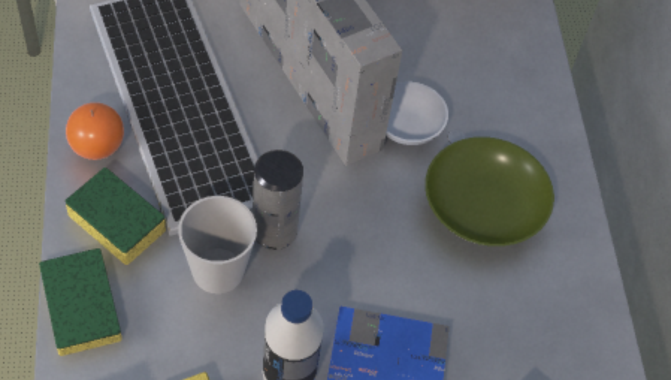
Along the camera's viewing axis, the sponge at pixel (115, 216) is 1.32 metres out.
Measured from the camera, the bowl at pixel (416, 114) is 1.47 metres away.
distance from the bowl at pixel (416, 114) to the cup at pixel (217, 241) is roughly 0.31 metres
The scene depth at the cup at pixel (217, 241) is 1.33 metres.
Along the camera's viewing axis, the point at (432, 358) is 1.27 metres out.
